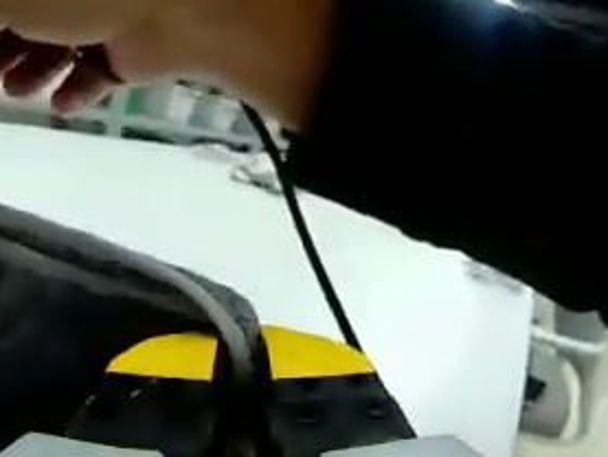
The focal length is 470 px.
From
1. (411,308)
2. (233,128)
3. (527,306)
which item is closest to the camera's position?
(411,308)

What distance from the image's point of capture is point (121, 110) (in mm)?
2469

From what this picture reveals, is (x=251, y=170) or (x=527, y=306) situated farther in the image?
(x=251, y=170)

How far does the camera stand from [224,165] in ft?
4.591

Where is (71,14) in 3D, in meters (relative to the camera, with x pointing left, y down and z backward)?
(0.076, -0.068, -0.128)

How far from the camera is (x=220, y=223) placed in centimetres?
75.0

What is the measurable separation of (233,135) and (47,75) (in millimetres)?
3470

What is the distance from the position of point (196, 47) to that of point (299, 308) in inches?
15.13

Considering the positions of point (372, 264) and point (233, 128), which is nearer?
point (372, 264)

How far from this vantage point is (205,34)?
13.9 centimetres

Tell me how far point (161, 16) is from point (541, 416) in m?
1.062

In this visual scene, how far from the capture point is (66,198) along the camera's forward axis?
0.594 meters

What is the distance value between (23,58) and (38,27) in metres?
0.057

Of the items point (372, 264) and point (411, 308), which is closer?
point (411, 308)

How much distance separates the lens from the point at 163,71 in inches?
6.22

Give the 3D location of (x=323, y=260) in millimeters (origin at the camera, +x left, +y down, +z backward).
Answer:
(-30, 49, -711)

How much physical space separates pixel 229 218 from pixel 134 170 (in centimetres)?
28.4

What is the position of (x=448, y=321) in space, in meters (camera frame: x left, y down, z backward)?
(-0.185, 0.124, -0.575)

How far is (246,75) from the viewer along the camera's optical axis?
0.147 meters

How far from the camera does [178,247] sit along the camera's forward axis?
1.862 ft

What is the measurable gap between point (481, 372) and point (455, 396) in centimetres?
7.5

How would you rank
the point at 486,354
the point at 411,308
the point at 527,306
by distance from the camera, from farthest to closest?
the point at 527,306
the point at 411,308
the point at 486,354

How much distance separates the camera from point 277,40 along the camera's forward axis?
0.137m
